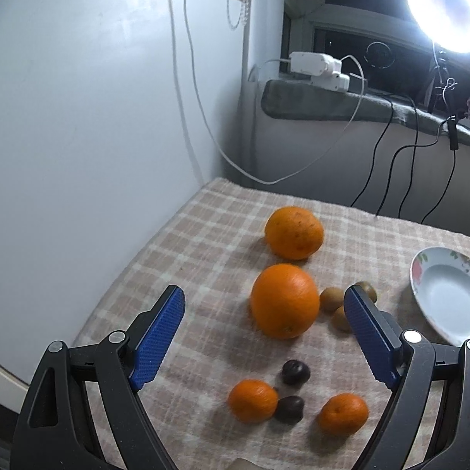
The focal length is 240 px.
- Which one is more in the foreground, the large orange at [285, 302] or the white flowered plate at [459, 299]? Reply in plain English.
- The large orange, it seems.
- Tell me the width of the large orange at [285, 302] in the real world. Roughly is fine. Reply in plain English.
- 6 cm, roughly.
